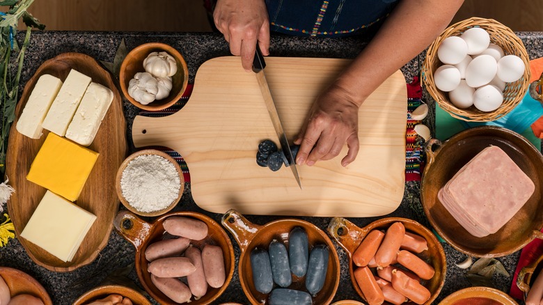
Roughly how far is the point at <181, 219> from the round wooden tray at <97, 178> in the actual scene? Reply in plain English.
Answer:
Looks like 16.4 cm.
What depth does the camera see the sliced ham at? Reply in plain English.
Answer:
I'd say 96.6 cm.
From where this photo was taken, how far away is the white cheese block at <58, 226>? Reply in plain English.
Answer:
It's about 99.9 cm away.
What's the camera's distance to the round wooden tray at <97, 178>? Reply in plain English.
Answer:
About 102.6 cm from the camera.
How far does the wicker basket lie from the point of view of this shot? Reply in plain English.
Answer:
101.8 cm or so.
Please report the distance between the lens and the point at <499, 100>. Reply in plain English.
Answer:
About 98.0 cm.
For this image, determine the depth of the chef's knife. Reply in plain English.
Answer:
100.8 cm, roughly.
